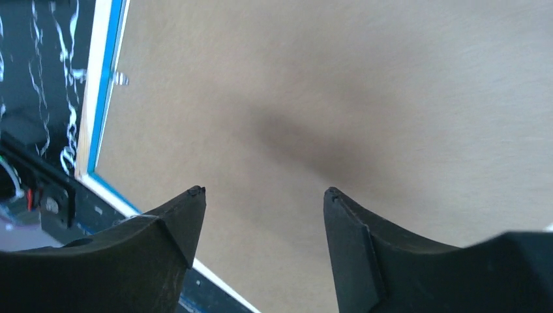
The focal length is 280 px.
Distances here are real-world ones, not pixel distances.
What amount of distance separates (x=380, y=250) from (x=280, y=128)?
0.432 ft

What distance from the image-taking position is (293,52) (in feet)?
0.567

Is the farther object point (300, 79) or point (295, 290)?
point (295, 290)

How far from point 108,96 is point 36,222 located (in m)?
0.286

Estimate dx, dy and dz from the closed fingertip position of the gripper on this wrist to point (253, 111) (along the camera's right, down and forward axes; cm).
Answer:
(-0.8, -5.1, 4.7)

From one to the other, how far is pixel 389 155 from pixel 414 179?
21mm

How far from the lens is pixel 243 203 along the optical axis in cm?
22.6

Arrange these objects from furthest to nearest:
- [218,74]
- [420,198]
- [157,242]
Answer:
1. [218,74]
2. [420,198]
3. [157,242]

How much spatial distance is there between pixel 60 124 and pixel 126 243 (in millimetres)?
305

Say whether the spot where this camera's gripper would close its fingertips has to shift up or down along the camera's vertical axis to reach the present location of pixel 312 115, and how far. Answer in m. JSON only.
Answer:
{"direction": "up", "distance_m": 0.046}

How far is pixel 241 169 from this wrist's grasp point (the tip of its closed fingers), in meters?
0.070

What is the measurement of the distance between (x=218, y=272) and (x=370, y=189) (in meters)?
0.166

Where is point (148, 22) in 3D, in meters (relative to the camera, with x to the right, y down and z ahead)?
(-0.095, -0.101, 0.207)

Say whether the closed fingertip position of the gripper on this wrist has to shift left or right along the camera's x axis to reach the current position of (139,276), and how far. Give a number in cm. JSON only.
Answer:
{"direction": "left", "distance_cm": 3.0}

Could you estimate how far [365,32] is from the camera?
0.155 m

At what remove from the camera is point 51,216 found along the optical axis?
14.70 inches

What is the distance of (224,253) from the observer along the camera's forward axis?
0.253 metres

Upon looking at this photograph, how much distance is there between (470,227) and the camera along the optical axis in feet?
0.554

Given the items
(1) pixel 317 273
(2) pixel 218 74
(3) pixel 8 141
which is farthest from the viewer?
(3) pixel 8 141

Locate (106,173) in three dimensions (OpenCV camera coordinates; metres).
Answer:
(-0.171, 0.014, 0.282)

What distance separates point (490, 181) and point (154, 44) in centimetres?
24.0

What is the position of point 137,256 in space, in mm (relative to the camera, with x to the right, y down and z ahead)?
(-38, 26, 76)

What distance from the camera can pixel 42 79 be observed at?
0.287 metres

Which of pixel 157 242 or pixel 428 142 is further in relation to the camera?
pixel 428 142

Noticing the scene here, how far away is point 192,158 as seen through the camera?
0.231 metres

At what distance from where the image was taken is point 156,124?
23.5 centimetres

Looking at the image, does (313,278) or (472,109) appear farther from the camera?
(313,278)
